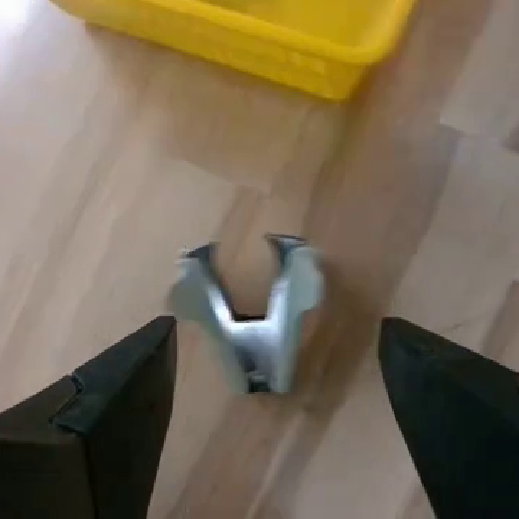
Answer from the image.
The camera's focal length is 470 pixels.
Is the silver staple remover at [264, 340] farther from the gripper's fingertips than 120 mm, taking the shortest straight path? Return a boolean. False
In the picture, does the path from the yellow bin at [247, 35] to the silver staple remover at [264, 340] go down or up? Down.
